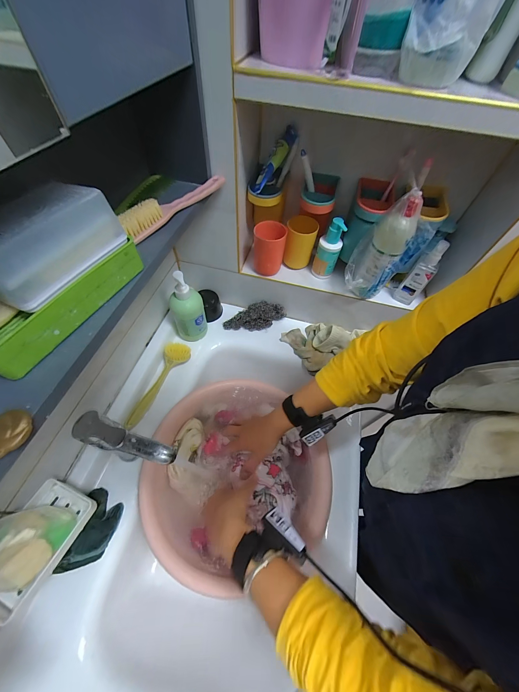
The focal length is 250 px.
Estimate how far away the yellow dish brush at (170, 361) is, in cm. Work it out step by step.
Edges: (187, 345), (124, 425)
Actual size parallel to the image plane ≈ 22.3 cm
Apparent size = √((187 - 124)² + (425 - 345)²) = 102 px
Distance = focal length × actual size / apparent size = 250 × 22.3 / 102 = 54.7 cm
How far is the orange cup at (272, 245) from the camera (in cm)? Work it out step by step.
Edges: (270, 220), (268, 277)
Actual size parallel to the image plane ≈ 12.6 cm
Apparent size = √((270 - 268)² + (277 - 220)²) = 57 px
Distance = focal length × actual size / apparent size = 250 × 12.6 / 57 = 55.3 cm
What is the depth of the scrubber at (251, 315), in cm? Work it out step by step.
Edges: (222, 326), (284, 308)
Actual size parallel to the image plane ≈ 16.5 cm
Apparent size = √((284 - 222)² + (326 - 308)²) = 65 px
Distance = focal length × actual size / apparent size = 250 × 16.5 / 65 = 63.5 cm
